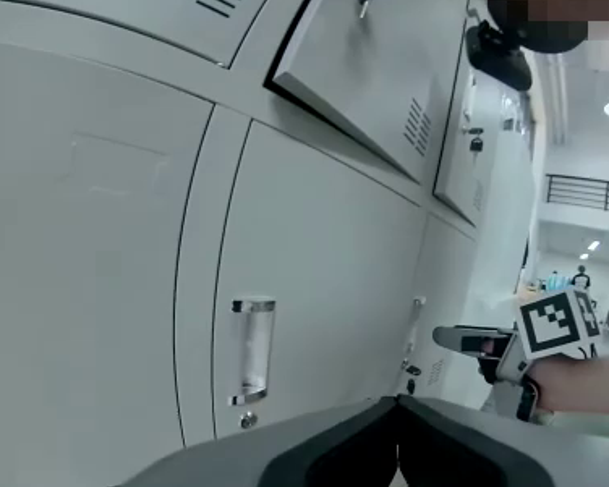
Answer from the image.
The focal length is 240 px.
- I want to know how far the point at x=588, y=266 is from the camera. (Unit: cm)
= 305.2
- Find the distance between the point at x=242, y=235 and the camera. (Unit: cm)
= 21.1
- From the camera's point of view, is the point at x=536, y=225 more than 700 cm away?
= no
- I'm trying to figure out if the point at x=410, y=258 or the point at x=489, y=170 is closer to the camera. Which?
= point at x=410, y=258
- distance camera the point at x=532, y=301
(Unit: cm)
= 16.9
